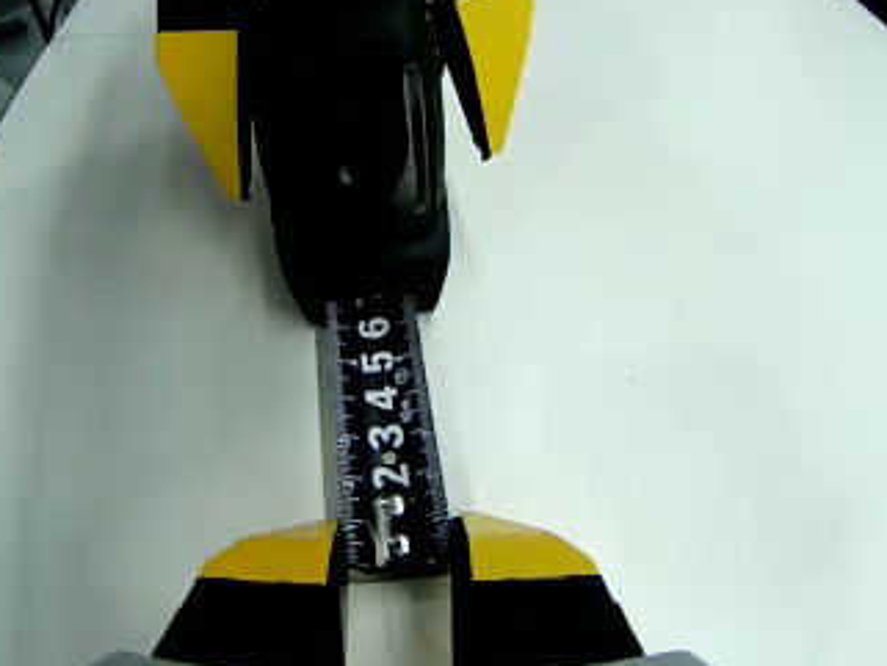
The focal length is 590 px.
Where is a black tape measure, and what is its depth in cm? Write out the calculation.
Location: (374, 385)
Endpoints: (333, 444), (431, 432)
Size in pixels = sqrt((431 - 333)^2 + (444 - 432)^2) = 99 px
Real size ≈ 2.3 cm
Depth = focal length * real size / size in pixels = 590 * 2.3 / 99 = 13.7 cm
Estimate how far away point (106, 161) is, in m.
0.216
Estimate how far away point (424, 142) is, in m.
0.127
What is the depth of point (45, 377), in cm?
15.4
